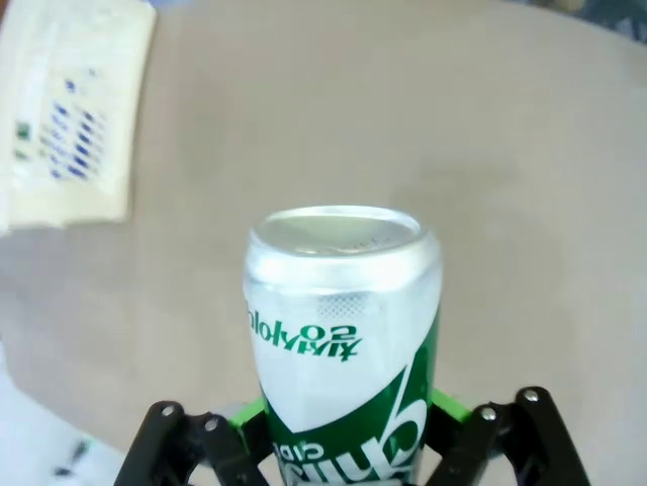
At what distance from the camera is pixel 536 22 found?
24.1 centimetres

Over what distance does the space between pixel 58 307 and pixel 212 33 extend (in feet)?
1.308

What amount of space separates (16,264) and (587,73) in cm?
75.3

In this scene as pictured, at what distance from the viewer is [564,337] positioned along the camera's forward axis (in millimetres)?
272

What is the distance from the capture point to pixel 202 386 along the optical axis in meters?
0.359

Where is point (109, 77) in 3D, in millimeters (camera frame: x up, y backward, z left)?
(170, -287, 215)

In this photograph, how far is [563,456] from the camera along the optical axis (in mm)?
67

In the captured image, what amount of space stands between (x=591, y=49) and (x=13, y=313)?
0.836 meters

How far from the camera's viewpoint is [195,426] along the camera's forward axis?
0.091 m

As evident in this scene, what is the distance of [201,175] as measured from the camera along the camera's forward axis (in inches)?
12.84

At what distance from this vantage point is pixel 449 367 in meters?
0.298

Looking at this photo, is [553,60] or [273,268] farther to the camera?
[553,60]

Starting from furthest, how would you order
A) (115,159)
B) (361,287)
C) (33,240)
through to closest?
(33,240) → (115,159) → (361,287)

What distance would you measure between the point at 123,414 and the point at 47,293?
200 millimetres

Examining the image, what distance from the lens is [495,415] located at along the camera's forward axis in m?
0.087

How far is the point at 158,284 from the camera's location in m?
0.354

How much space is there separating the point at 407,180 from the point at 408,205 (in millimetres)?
20

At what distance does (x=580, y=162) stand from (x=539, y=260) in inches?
3.64

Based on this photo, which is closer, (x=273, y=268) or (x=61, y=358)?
(x=273, y=268)

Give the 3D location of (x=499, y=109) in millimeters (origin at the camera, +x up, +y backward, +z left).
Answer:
(115, -263, -140)

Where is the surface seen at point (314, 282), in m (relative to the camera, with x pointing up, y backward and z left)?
(-0.006, -0.073, 0.003)

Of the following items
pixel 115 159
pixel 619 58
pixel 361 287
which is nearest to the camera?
pixel 361 287

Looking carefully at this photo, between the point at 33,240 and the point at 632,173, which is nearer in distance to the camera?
the point at 632,173
